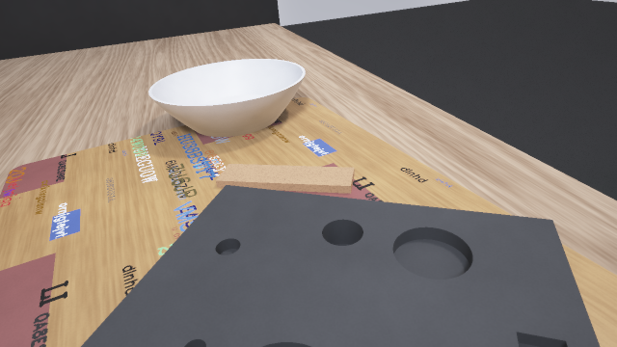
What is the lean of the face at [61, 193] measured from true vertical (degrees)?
around 90 degrees
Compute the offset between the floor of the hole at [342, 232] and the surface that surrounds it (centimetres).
around 1.5 cm
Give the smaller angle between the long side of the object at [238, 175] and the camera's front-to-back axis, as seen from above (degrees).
around 76 degrees
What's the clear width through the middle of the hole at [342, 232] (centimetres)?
around 1.9 cm
